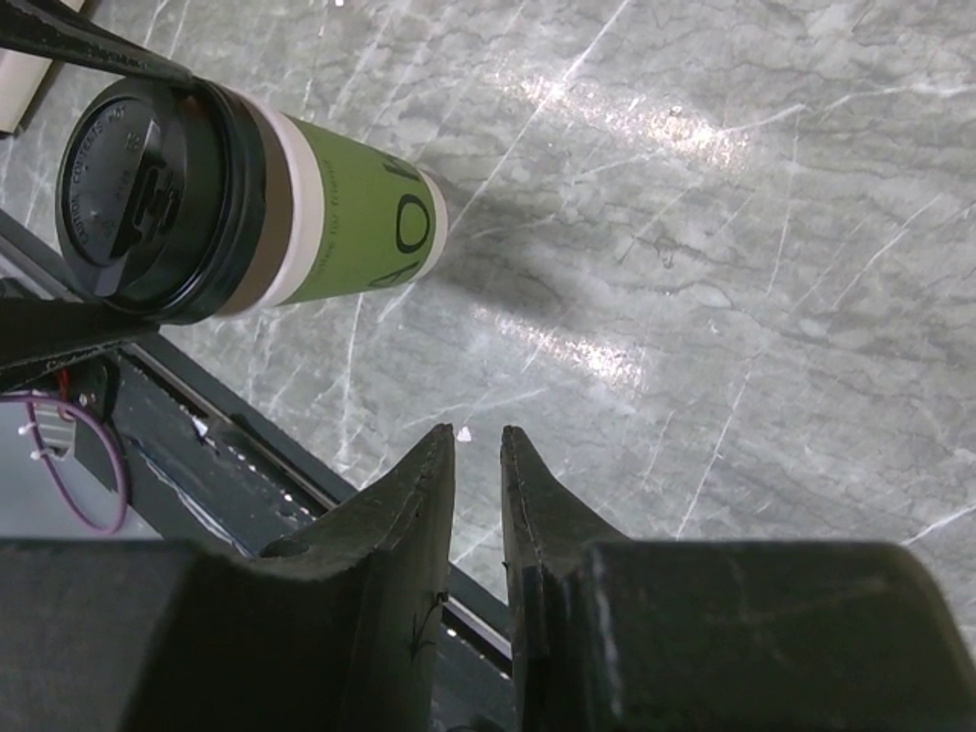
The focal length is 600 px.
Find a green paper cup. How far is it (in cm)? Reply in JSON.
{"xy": [208, 205], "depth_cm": 19.0}
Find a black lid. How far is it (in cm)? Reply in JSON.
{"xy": [160, 182], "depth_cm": 19.2}
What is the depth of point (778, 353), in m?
0.23
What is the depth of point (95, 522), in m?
0.54
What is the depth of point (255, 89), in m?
0.37
